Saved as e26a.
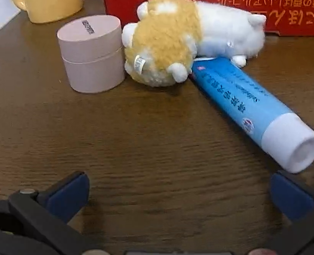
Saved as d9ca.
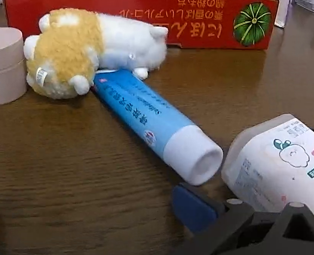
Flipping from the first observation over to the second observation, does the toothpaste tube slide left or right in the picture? Left
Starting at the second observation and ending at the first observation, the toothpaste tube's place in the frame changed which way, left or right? Right
